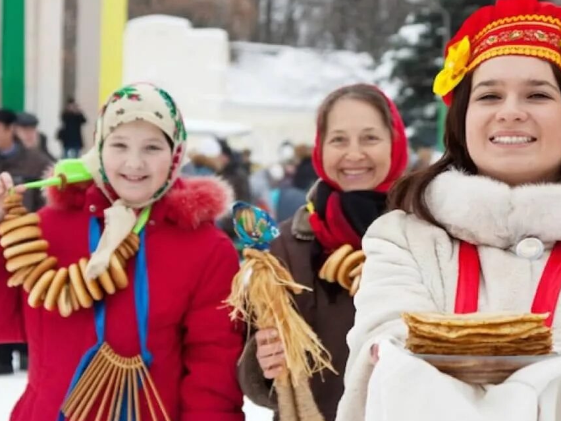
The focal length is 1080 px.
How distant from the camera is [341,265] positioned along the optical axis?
117 inches

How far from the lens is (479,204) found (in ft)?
6.58

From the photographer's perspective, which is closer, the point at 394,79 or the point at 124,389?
the point at 124,389

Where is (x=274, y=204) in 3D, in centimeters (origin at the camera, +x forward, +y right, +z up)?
(1445, -8, 8)

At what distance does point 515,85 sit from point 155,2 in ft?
144

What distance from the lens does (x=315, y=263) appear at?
3120mm

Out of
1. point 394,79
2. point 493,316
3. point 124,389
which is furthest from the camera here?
point 394,79

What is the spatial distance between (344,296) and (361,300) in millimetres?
1058

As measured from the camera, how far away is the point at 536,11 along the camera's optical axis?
2119 mm

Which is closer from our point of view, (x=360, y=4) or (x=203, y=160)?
(x=203, y=160)

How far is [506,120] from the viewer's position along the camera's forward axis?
6.64ft

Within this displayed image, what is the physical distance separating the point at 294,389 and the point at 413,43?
28.6 meters

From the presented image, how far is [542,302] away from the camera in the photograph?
1946 mm

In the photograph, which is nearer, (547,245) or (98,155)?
(547,245)

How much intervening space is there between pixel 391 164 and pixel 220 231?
546 mm

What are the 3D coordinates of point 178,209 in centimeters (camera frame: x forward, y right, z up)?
(306, -29, 0)

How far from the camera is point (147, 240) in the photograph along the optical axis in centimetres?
303

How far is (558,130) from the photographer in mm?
2048

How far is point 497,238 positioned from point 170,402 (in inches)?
50.1

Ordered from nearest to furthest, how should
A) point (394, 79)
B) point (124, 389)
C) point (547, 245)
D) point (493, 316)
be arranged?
1. point (493, 316)
2. point (547, 245)
3. point (124, 389)
4. point (394, 79)

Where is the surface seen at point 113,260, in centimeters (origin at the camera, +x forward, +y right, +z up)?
(289, -44, -13)

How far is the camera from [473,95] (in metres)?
2.11

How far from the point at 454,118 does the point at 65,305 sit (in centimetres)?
121
